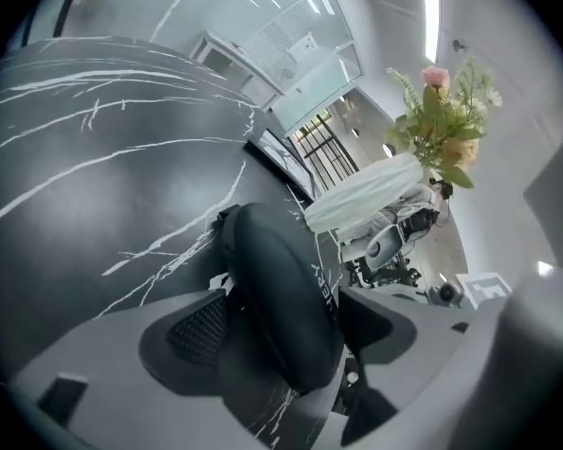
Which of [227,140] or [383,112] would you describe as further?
[383,112]

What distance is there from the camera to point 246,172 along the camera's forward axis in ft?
0.63

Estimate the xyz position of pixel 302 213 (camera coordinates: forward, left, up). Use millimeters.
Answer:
(270, -41, 22)

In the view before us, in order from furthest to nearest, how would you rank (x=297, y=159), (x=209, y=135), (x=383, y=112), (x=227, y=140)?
(x=383, y=112)
(x=297, y=159)
(x=227, y=140)
(x=209, y=135)

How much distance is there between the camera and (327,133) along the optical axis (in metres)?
3.07

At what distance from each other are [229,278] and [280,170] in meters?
0.21

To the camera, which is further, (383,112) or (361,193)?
(383,112)

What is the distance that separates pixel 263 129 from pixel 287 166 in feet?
0.37

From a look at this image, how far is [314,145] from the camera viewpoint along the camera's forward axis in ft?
10.81

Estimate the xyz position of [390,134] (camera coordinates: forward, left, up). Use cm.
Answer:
(19.1, -19.4, 16.2)

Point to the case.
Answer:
[283,284]

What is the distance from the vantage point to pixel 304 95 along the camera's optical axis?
2.33 metres

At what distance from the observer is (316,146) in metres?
3.27

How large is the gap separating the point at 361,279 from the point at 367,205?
93.54 inches

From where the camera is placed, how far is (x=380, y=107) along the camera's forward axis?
199.5cm

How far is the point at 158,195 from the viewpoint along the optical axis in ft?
0.30

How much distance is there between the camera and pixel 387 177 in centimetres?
17.2

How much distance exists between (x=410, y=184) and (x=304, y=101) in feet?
11.31
